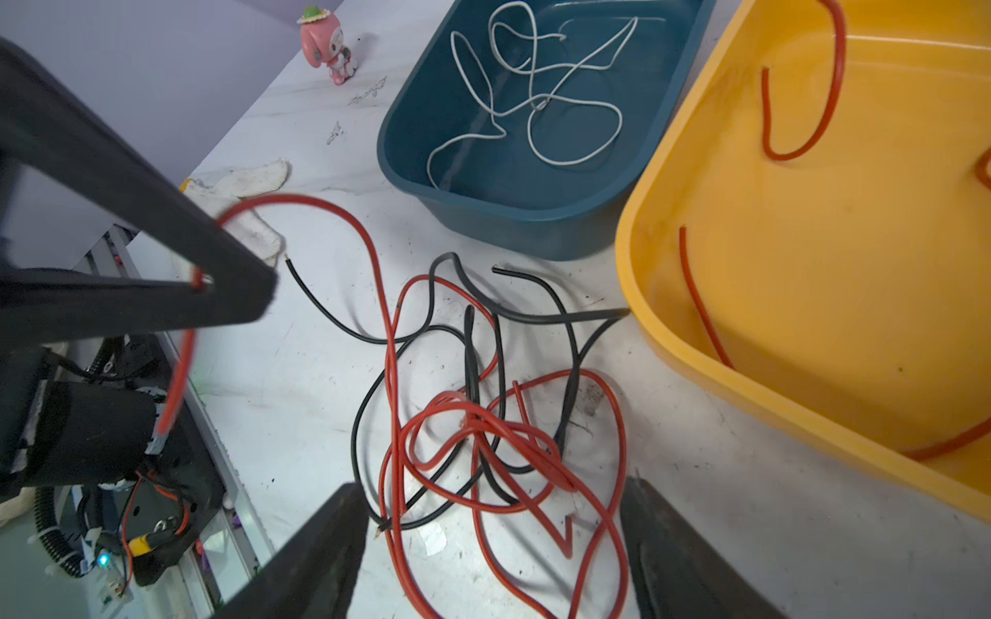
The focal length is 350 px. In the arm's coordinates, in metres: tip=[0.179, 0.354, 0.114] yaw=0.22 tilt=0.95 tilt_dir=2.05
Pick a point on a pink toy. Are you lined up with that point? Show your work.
Pink toy: pixel (324, 43)
Where the gripper would land, going straight down: (549, 486)
Error right in the image ≈ -0.185 m
Error up in the image ≈ 0.366 m
Image right, in the arm's axes = (cos(yaw), sin(yaw)) = (cos(0.22), sin(0.22)) = (0.976, 0.218)
Image up, in the arm's axes = (-sin(yaw), cos(yaw)) = (-0.218, 0.976)
Move = error right * image right + error up * image up = -0.185 * (0.976, 0.218) + 0.366 * (-0.218, 0.976) = (-0.260, 0.317) m
Goal = tip + move = (0.179, 0.354) + (-0.260, 0.317) = (-0.081, 0.671) m
Distance to move = sqrt((-0.260)^2 + 0.317^2) = 0.410 m
Lined up (within 0.02 m)? 0.410 >= 0.02, so no
